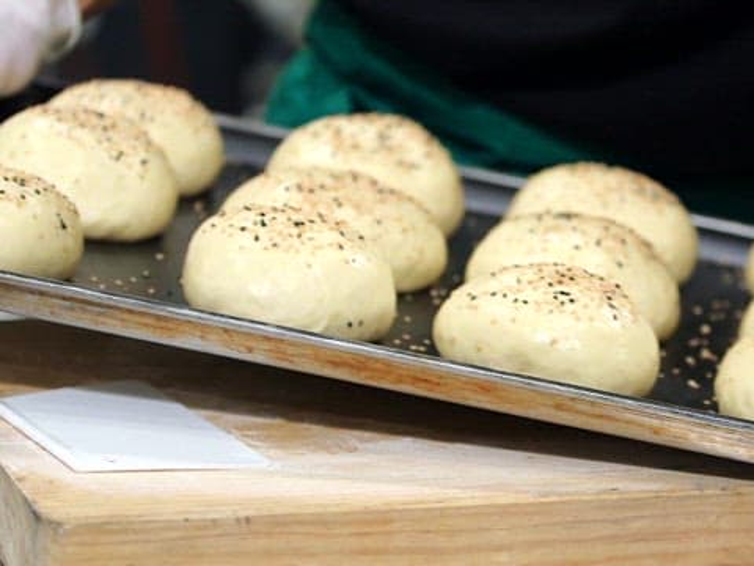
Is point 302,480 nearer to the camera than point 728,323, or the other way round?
Point 302,480
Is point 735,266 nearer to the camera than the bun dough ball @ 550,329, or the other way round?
The bun dough ball @ 550,329
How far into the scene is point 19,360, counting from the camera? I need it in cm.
Approximately 104.4 centimeters
